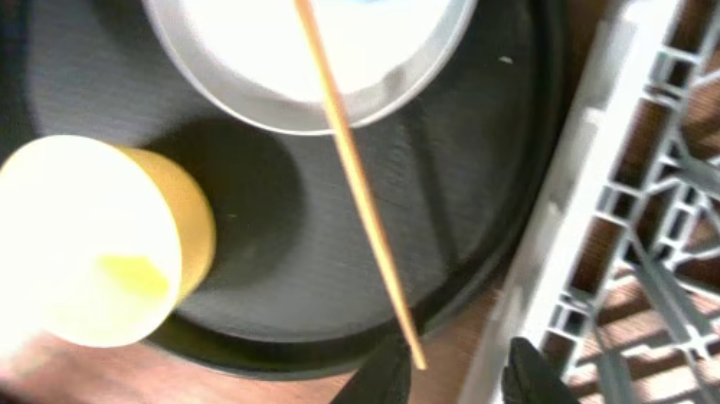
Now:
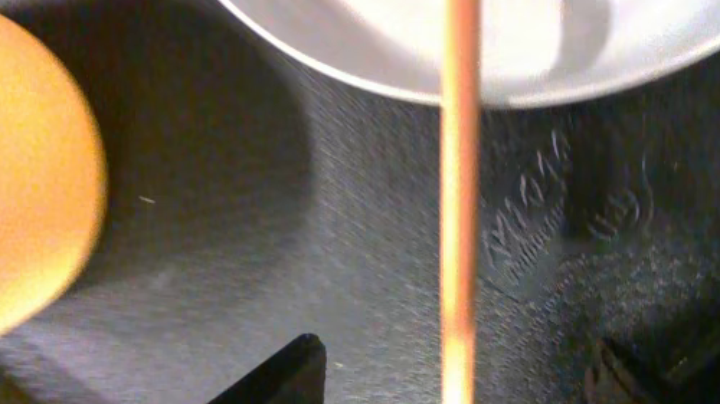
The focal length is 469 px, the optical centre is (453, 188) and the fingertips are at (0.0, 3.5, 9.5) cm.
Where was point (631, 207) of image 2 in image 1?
[440, 147]
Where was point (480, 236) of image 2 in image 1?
[379, 183]
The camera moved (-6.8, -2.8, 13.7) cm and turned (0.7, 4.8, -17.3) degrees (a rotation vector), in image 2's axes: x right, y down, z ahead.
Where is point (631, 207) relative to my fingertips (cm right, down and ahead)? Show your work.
In image 1: (440, 147)
Lens distortion: small
With the camera's turn undone = (440, 147) rotated by (-0.7, -4.8, 17.3) degrees = (413, 145)
Shift in x = 413 - 631 = -218 px
Pixels from centre = 413 - 453 = -40 px
Depth = (focal length × move right - pixels from centre × move ahead) / shift = (469 × (-6.8) - (-40) × 13.7) / (-218) = (-3189.2 - (-548)) / (-218) = -2641.2 / (-218) = 12.1 cm
Right of the camera = (x - centre x) × depth / focal length = (631 - 453) × 12.1 / 469 = 4.6 cm
Down from the camera = (y - centre y) × depth / focal length = (207 - 188) × 12.1 / 469 = 0.5 cm
Offset = (right, down, depth) - fingertips = (4.6, 0.5, 12.1) - (0.0, 3.5, 9.5) = (4.6, -3.0, 2.6) cm
Would closing now pinch that exact spot? no
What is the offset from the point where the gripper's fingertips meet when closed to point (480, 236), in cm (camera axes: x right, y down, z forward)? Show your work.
In image 1: (379, 183)
Lens distortion: small
With the camera's turn undone = (379, 183) rotated by (-0.7, -4.8, 17.3) degrees = (343, 161)
Shift in x = 343 - 480 = -137 px
Pixels from centre = 343 - 453 = -110 px
Depth = (focal length × move right - pixels from centre × move ahead) / shift = (469 × (-6.8) - (-110) × 13.7) / (-137) = (-3189.2 - (-1507)) / (-137) = -1682.2 / (-137) = 12.3 cm
Right of the camera = (x - centre x) × depth / focal length = (480 - 453) × 12.3 / 469 = 0.7 cm
Down from the camera = (y - centre y) × depth / focal length = (236 - 188) × 12.3 / 469 = 1.3 cm
Offset = (right, down, depth) - fingertips = (0.7, 1.3, 12.3) - (0.0, 3.5, 9.5) = (0.7, -2.2, 2.8) cm
Would closing now pinch that exact spot? no
